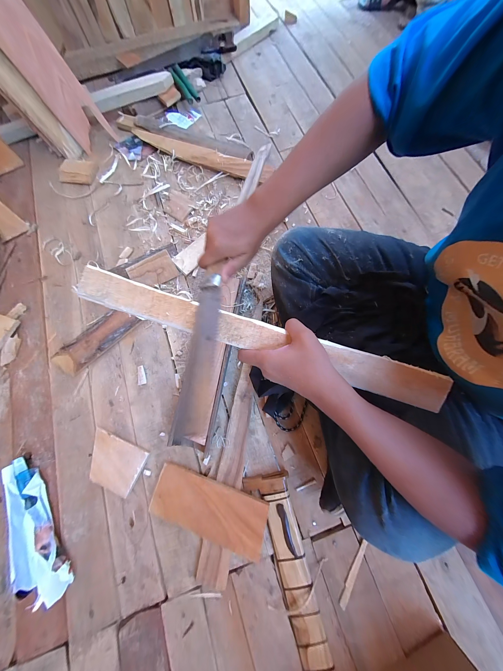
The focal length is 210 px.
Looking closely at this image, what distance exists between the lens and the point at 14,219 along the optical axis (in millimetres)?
655

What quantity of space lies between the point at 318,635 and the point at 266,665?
11.1 cm

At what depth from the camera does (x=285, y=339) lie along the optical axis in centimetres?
28.5

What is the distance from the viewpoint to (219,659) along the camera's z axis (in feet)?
1.275

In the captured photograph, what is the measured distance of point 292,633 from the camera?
1.326ft

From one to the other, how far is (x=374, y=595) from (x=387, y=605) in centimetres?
3.0

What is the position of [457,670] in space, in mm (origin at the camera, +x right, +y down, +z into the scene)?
(331, 539, 345)

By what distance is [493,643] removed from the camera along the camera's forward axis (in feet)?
1.310

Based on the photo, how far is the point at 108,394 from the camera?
21.00 inches

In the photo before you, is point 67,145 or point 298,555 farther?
point 67,145

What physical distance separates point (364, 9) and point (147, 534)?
2.009 meters

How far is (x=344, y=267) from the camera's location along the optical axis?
0.404 metres

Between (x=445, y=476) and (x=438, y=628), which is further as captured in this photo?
(x=438, y=628)

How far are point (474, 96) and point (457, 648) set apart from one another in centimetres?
78.9

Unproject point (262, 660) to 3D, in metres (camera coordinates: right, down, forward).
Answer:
(0.020, 0.596, 0.394)

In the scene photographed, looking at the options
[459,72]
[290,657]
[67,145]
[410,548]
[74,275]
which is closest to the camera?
[459,72]

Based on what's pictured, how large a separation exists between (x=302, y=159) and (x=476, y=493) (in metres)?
0.415

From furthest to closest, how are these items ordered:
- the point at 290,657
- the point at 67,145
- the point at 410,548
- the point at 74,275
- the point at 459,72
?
the point at 67,145, the point at 74,275, the point at 290,657, the point at 410,548, the point at 459,72

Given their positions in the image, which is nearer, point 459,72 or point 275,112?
point 459,72

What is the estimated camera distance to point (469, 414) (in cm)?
32.2

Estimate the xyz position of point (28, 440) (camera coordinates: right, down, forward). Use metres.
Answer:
(-0.529, 0.249, 0.510)

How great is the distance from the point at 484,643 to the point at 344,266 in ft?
2.442

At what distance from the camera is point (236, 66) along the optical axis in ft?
2.844
